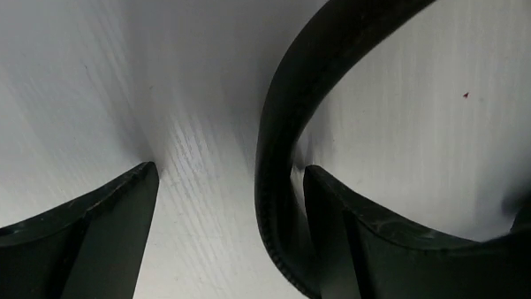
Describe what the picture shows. A close-up view shows two dark gripper fingers over a pale grey surface, with a dark, curved, band-like object beside the right finger and a tiny reddish speck on the surface to the right.
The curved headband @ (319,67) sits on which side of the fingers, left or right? right
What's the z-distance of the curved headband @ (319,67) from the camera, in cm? 8.8 cm
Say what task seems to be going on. The gripper seems to be positioned to grasp a dark, curved, band-like object, though the exact task isn't certain.
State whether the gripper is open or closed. The gripper is open, with a clear gap between its two dark fingers.
